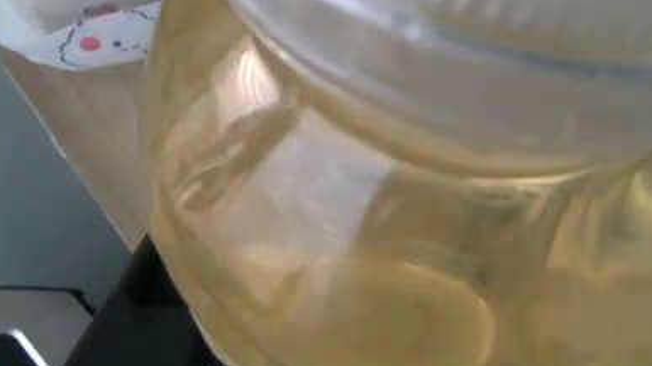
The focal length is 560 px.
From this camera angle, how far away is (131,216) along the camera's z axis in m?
0.40

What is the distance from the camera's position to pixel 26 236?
1.07 m

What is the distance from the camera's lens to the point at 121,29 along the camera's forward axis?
0.40 metres

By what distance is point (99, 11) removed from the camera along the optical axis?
0.46 m

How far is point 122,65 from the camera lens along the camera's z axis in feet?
1.49

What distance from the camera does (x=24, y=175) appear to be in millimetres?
1119
